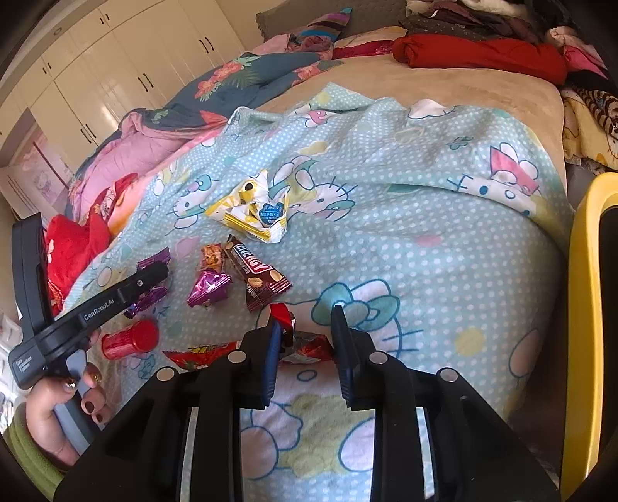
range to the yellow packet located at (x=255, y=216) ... 6.7 inches
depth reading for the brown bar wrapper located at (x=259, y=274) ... 6.0 inches
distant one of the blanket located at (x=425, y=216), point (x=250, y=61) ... point (x=250, y=61)
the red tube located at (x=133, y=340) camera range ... 5.9 inches
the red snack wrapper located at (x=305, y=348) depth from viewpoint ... 4.3 inches
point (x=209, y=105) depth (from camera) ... 25.1 inches
